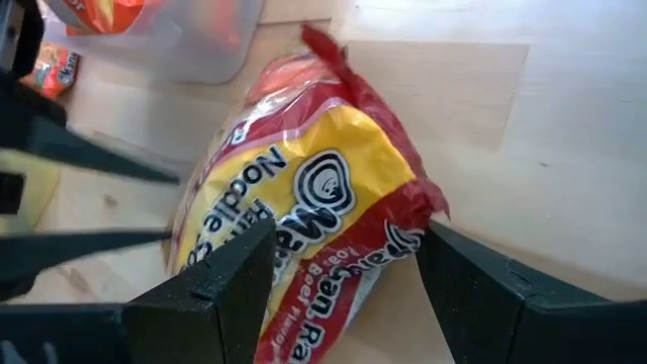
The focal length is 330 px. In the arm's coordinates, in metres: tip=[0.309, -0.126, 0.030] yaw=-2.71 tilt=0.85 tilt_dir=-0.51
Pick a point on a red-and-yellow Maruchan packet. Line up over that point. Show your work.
Red-and-yellow Maruchan packet: at (313, 165)
Going straight down, the gripper lands at: (354, 237)
Offset right in the image ≈ -0.006 m
Offset up in the image ≈ 0.021 m
Image right, in the arm's axes = (cos(yaw), sin(yaw)) = (cos(-2.71), sin(-2.71)) = (-0.908, -0.418)
Image up, in the arm's axes = (-sin(yaw), cos(yaw)) = (0.418, -0.908)
Move = offset right * image right + offset up * image up = -0.006 * (-0.908, -0.418) + 0.021 * (0.418, -0.908) = (0.014, -0.017) m
Target = tip + move = (0.309, -0.126) + (0.014, -0.017) = (0.323, -0.143) m
Distance to move = sqrt(0.014^2 + (-0.017)^2) = 0.022 m
Lined up before moving (within 0.02 m)? 0.022 >= 0.02, so no
